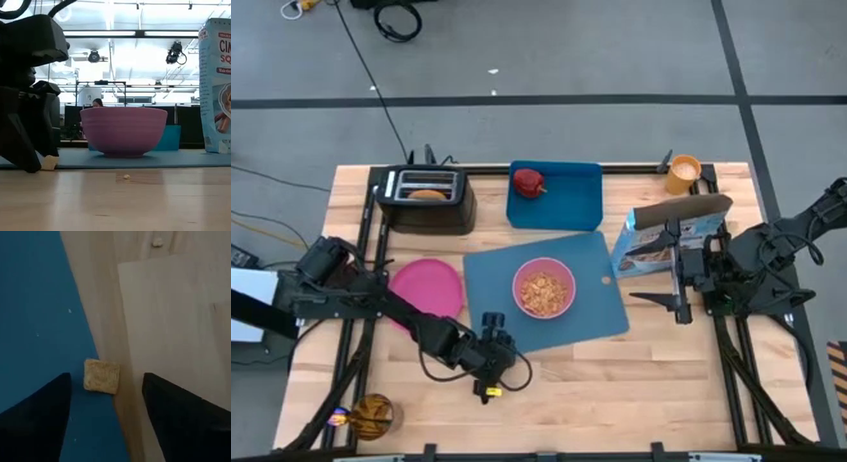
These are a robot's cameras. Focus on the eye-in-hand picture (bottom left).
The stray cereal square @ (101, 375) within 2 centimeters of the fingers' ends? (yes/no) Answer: yes
